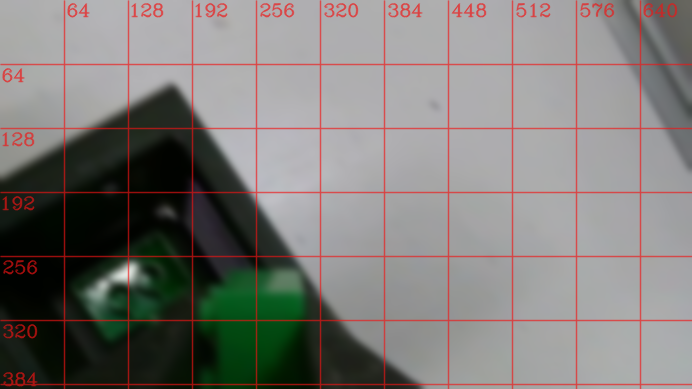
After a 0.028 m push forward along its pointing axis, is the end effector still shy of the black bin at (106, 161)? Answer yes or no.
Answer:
Yes
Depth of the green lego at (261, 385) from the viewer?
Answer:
0.123 m, roughly.
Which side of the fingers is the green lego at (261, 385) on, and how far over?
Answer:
0.003 m to the right or so.
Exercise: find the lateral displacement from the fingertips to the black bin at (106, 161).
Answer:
Close to 0.049 m to the left.
